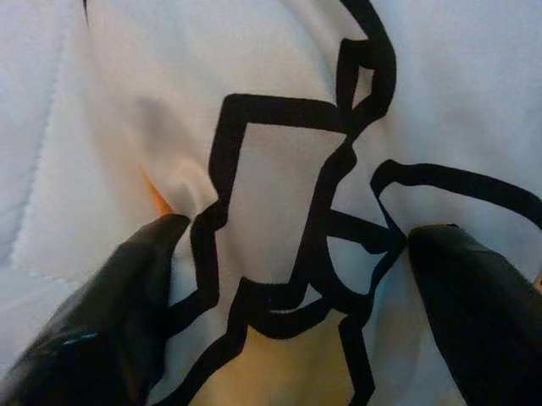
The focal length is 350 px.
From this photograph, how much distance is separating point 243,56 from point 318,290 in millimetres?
55

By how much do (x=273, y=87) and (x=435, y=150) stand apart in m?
0.045

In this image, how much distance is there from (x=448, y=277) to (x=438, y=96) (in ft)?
0.143

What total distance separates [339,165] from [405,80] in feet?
0.087

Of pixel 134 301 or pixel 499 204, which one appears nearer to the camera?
pixel 134 301

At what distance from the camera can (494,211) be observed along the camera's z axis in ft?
0.297

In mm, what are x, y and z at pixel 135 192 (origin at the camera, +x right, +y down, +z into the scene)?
(-38, -3, 94)

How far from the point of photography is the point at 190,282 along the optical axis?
8.2 centimetres

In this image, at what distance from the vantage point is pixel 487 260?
7.3 cm

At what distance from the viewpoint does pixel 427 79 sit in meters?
0.083

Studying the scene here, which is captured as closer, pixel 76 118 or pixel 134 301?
pixel 134 301

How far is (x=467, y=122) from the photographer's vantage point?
85mm

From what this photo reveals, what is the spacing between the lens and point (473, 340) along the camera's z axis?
70 mm

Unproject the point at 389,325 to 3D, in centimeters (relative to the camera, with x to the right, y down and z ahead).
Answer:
(3.1, 3.3, 9.3)

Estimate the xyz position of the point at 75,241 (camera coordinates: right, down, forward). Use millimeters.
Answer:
(-57, 11, 100)

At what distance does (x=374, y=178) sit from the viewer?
87 millimetres

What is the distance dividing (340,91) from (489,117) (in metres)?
0.039

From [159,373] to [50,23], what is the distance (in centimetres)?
10.0

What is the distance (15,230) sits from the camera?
98 mm

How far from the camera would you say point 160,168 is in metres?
0.086
